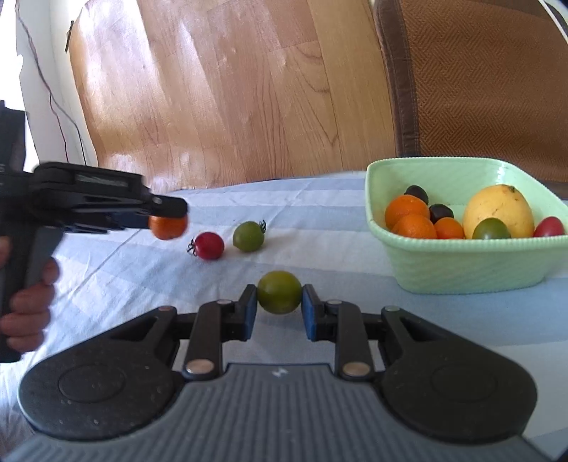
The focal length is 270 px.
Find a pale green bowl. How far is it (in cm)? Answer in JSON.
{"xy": [462, 263], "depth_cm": 12.4}
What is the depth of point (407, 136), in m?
0.345
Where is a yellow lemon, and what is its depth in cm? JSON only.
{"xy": [497, 213], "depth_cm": 13.1}
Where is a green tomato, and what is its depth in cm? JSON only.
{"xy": [249, 236], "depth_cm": 24.5}
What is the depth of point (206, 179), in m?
0.520
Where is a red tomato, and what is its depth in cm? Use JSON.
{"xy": [209, 245], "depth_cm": 24.2}
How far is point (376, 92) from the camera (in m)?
0.335
